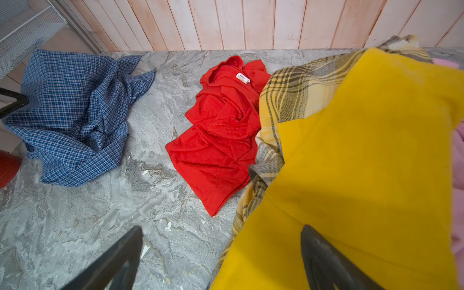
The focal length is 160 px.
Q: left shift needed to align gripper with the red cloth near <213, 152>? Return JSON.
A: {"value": true}
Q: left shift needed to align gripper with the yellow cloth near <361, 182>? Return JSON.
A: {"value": false}
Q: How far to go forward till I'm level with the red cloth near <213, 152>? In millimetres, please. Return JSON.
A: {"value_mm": 209}
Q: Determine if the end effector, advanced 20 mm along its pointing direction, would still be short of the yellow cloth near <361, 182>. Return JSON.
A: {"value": true}
